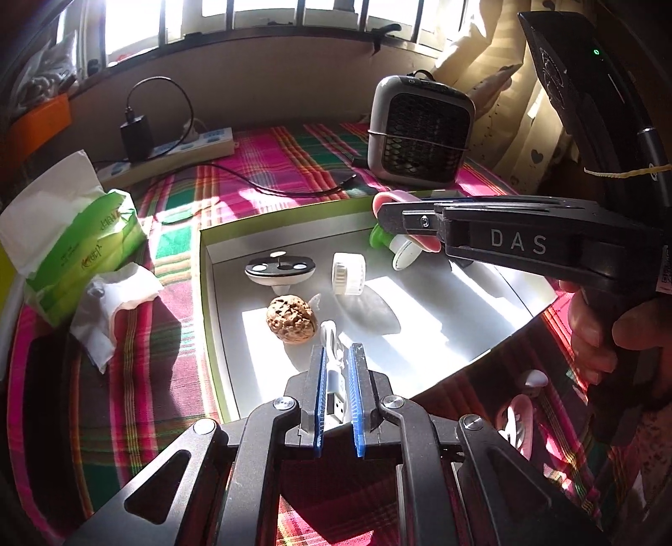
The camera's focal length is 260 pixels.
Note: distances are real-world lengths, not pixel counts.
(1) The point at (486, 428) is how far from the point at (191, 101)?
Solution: 59.0cm.
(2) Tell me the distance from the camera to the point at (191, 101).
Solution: 34.7cm.
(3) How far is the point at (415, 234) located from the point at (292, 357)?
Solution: 9.7cm.
